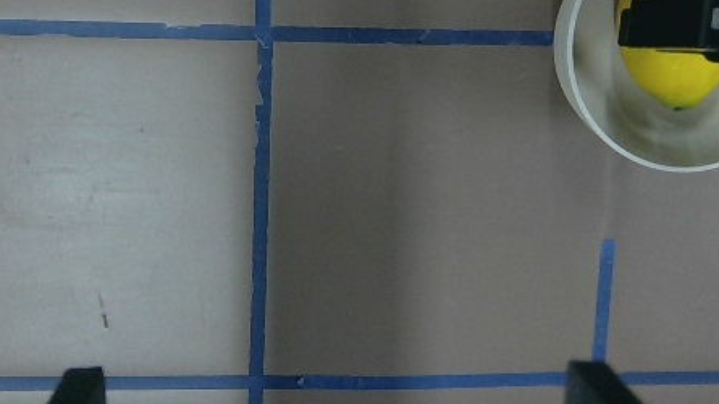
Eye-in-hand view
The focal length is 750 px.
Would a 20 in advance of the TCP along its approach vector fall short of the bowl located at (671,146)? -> No
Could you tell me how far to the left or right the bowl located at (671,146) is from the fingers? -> 23.4 cm right
